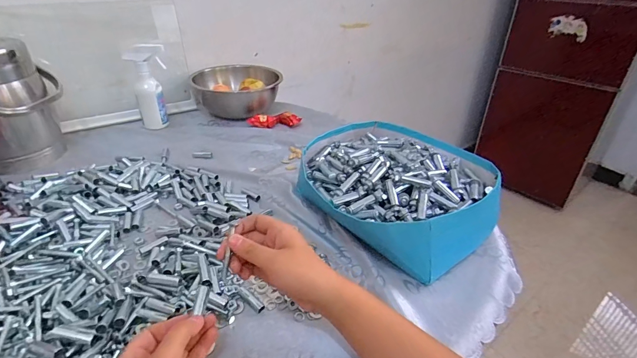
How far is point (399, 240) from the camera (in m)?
0.51
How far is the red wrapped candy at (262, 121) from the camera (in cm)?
85.0
